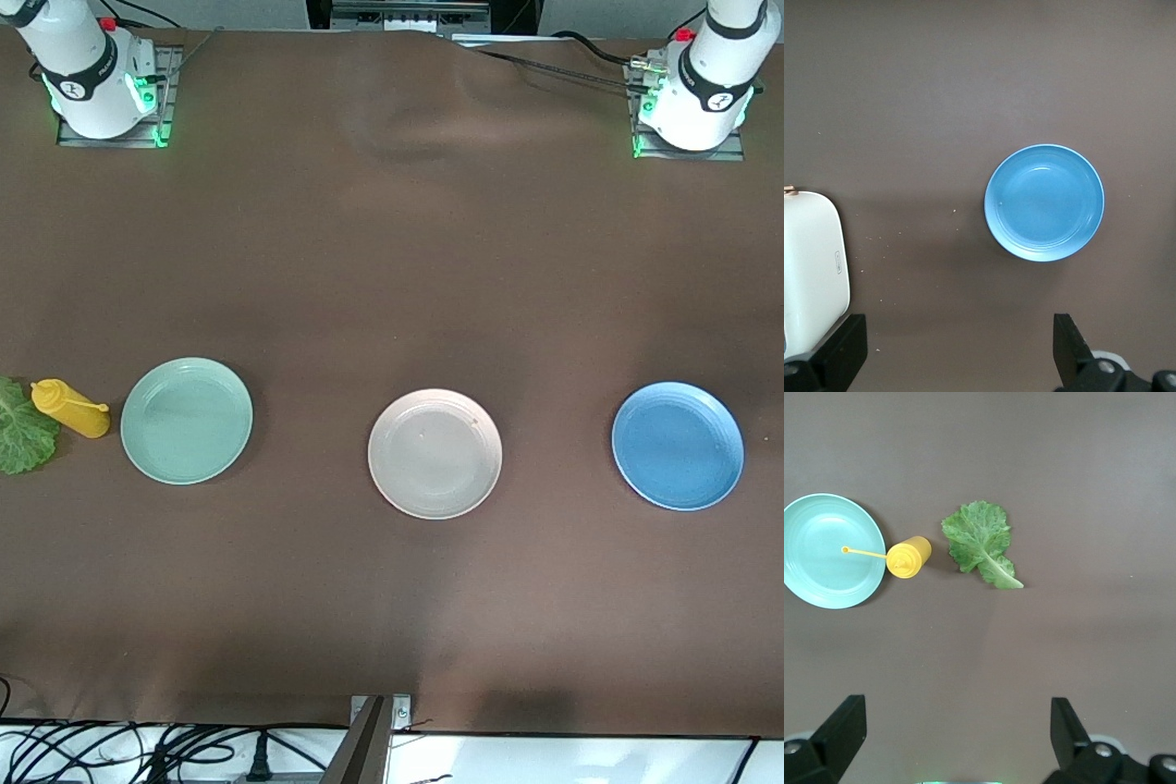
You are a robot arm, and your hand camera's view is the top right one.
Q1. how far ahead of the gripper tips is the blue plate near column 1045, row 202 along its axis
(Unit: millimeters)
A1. 377 millimeters

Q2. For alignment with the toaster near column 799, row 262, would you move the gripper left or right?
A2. left

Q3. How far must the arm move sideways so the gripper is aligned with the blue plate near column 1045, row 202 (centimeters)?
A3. 11.9 centimeters to the right

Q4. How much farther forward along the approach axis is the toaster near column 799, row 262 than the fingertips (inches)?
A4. 9.5 inches

